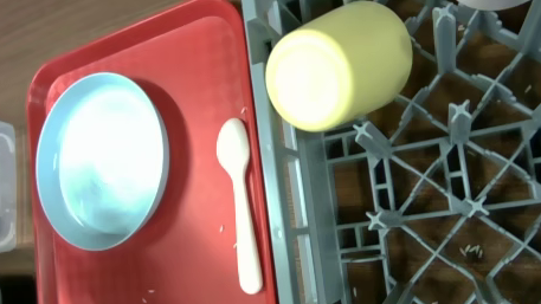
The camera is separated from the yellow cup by 20cm.
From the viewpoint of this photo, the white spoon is 34cm away.
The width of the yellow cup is 6cm.
